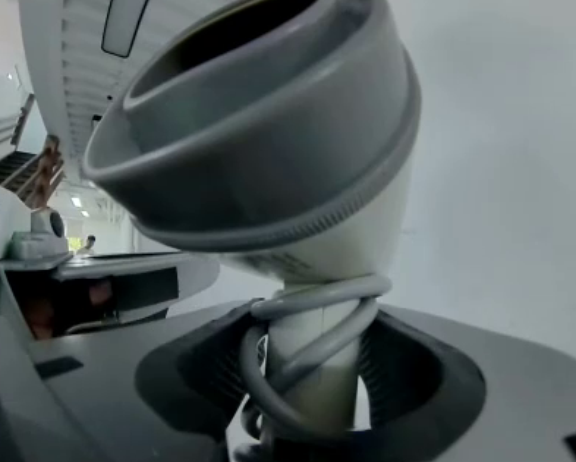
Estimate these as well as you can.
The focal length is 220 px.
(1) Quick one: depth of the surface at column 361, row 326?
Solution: 8.6 centimeters
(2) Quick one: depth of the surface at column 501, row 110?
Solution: 19.6 centimeters
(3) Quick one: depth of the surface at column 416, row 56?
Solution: 27.5 centimeters
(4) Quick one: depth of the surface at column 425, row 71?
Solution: 26.9 centimeters
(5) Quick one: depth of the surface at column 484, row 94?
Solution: 20.9 centimeters
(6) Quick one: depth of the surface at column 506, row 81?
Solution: 18.0 centimeters
